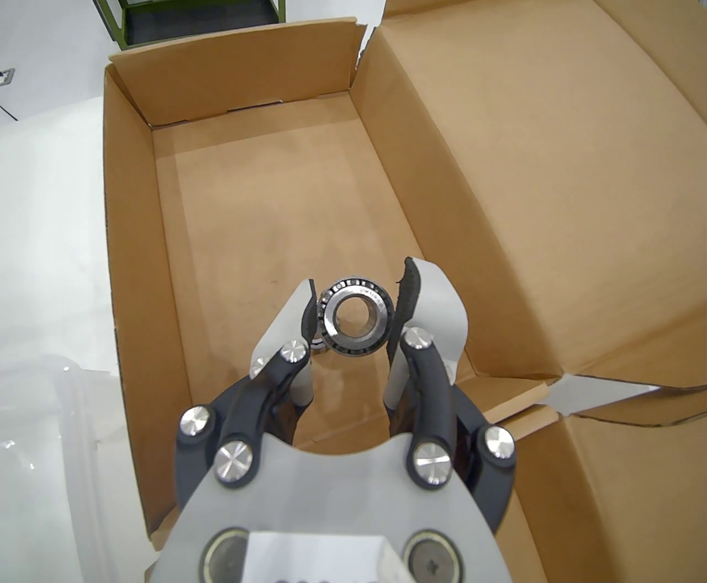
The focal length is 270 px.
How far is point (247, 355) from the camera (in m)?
0.186
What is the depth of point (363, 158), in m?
0.244
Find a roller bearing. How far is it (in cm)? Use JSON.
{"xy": [360, 345], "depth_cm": 11.9}
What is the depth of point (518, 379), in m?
0.154
